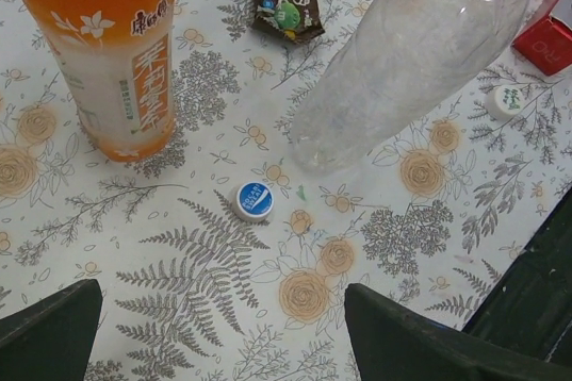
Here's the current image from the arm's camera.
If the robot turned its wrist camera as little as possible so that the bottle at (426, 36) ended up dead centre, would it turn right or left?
Right.
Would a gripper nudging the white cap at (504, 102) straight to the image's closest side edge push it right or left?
Right.
